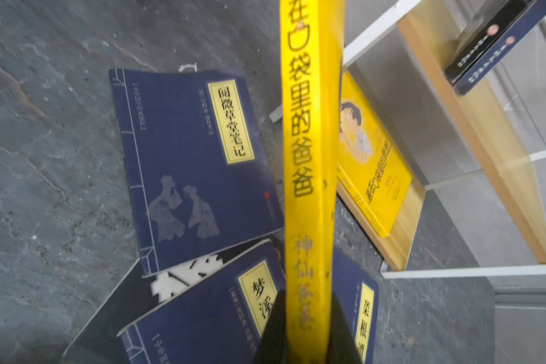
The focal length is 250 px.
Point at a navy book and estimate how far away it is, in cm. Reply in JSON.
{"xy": [200, 179], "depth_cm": 24.4}
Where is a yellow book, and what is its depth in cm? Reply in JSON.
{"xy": [373, 169], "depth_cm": 38.3}
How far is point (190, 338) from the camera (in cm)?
19.6
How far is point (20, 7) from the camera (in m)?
0.22
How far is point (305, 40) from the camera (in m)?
0.07
